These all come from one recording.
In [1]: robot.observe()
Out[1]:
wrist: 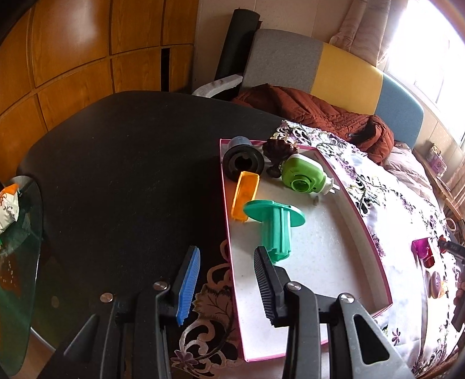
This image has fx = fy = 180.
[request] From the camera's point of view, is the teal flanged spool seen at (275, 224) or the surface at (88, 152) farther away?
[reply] surface at (88, 152)
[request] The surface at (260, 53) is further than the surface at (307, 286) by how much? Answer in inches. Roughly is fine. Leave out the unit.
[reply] 25
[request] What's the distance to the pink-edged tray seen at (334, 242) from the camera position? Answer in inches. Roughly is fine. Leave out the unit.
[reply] 8
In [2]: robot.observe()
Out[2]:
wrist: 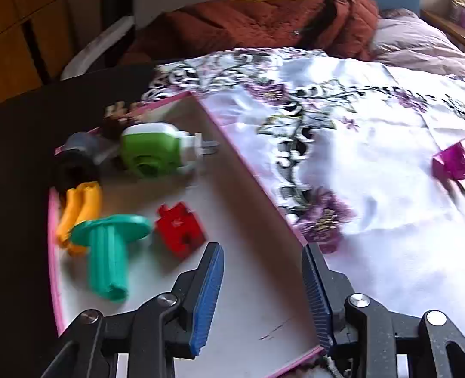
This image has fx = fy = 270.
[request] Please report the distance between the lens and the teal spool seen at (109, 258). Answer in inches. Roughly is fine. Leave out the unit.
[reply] 7
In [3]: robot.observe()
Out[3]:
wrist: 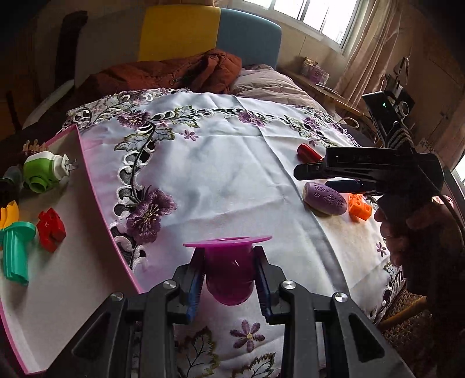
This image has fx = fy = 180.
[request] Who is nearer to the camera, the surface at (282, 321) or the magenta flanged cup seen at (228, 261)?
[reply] surface at (282, 321)
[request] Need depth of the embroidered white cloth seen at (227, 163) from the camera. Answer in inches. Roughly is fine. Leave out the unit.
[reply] 9
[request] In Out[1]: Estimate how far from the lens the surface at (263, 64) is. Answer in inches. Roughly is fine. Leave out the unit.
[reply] 33
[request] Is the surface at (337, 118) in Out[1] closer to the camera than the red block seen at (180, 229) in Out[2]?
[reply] No
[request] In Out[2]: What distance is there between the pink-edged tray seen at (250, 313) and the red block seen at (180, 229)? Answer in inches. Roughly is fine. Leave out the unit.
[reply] 3
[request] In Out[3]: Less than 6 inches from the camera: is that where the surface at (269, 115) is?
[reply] No
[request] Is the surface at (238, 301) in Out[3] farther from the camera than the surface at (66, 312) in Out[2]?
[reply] No
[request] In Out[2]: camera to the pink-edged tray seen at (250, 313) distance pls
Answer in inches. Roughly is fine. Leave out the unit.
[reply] 7
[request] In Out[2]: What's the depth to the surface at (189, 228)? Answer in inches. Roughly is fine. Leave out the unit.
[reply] 8
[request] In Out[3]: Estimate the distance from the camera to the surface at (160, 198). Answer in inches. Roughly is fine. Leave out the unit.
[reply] 7
